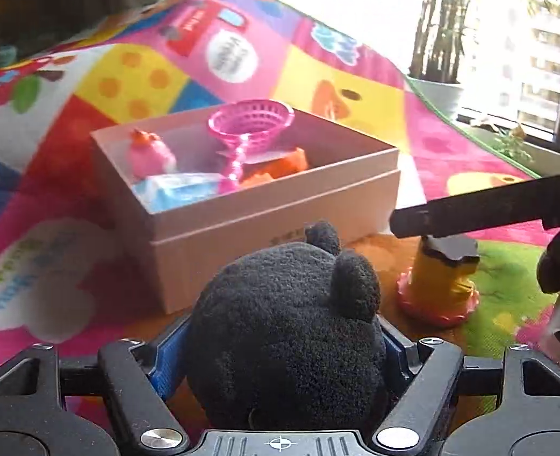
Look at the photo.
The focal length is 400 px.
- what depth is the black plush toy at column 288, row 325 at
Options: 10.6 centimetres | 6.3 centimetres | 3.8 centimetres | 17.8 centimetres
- 10.6 centimetres
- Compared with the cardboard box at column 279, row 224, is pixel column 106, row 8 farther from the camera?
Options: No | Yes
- Yes
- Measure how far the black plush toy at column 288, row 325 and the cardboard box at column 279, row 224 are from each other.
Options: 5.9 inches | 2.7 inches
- 5.9 inches
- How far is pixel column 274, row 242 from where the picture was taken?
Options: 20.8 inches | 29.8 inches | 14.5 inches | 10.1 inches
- 10.1 inches
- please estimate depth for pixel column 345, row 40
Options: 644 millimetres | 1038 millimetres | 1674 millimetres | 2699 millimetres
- 644 millimetres
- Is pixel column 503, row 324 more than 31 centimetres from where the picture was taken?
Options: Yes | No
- No
